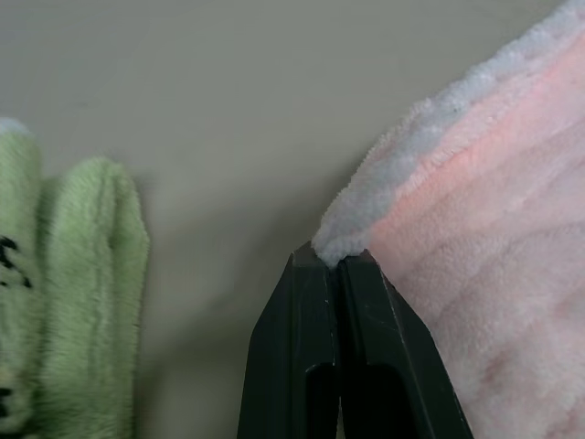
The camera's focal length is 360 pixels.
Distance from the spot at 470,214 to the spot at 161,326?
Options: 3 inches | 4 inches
4 inches
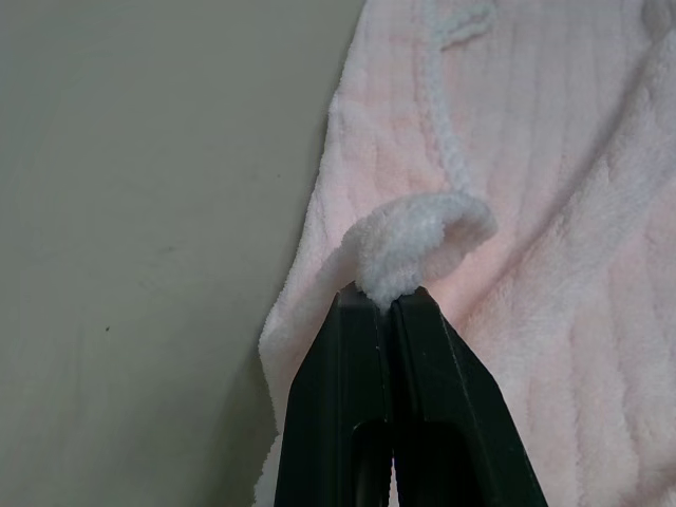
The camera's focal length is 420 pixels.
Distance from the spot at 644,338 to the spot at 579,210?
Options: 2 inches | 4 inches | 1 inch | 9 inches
2 inches
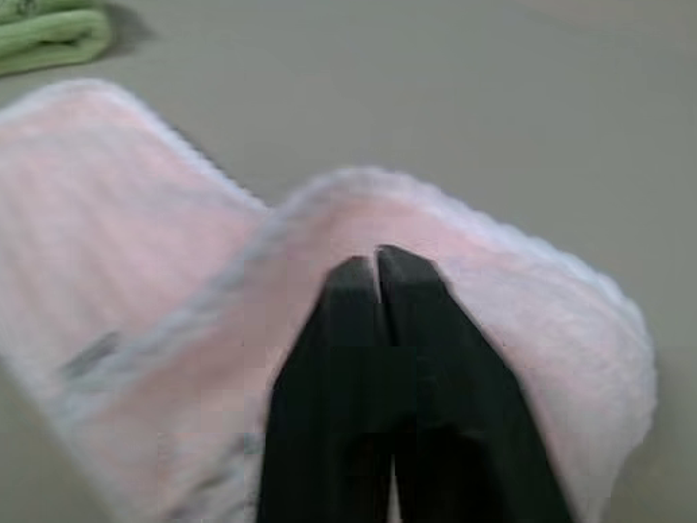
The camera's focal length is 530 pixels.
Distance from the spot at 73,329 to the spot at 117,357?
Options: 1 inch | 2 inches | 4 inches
1 inch
